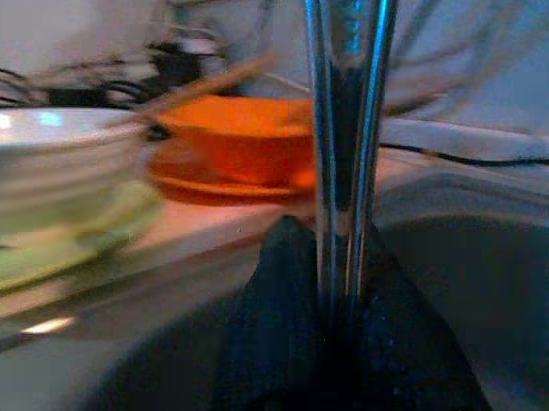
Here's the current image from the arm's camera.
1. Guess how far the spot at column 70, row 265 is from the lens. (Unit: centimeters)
Looks like 21.1 cm.
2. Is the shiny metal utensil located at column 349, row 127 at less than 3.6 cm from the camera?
nope
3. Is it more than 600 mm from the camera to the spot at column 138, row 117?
nope
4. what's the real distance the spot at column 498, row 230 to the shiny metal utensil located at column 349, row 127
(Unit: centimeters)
About 28.6 cm, straight-line.
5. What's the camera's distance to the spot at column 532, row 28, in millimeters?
Roughly 342 mm.
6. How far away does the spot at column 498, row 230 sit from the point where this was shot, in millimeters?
Roughly 297 mm from the viewpoint.
